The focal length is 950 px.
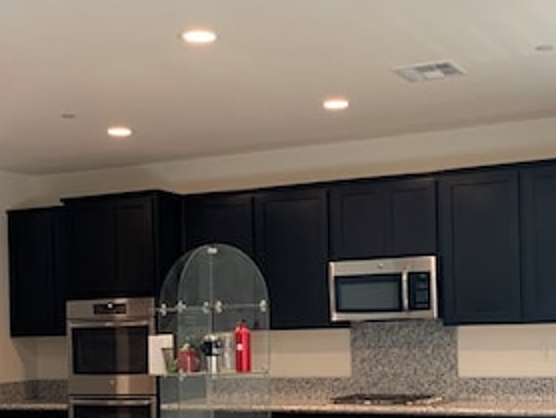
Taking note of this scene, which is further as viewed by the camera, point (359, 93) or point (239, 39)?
point (359, 93)

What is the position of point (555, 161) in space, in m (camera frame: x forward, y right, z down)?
(5.66, 1.65, -0.28)

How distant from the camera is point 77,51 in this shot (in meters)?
4.31

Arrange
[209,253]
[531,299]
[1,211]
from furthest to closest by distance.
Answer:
[1,211] > [531,299] > [209,253]

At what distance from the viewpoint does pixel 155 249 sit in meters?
6.56

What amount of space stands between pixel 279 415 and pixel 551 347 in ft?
5.83

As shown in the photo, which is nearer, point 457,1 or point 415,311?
point 457,1

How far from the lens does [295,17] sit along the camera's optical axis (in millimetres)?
3908

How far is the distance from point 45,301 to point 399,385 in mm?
2752

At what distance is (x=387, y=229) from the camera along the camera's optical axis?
6.14 m

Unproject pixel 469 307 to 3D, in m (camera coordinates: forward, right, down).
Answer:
(5.85, 1.19, 0.61)

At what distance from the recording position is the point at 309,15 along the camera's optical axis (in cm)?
389

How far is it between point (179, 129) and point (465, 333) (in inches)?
88.4

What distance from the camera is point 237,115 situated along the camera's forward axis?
5.66m

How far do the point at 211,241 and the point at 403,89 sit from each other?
2089mm

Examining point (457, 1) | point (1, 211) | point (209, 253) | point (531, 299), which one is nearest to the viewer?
point (457, 1)

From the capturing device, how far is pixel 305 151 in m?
6.75

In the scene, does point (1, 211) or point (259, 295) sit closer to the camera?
point (259, 295)

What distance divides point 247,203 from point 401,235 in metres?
1.13

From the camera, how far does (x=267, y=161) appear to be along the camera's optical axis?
686 centimetres

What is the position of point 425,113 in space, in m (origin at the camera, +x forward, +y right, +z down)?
(5.75, 0.88, -0.57)

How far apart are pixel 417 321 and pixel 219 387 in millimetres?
2229

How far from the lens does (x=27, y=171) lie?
7.40 meters
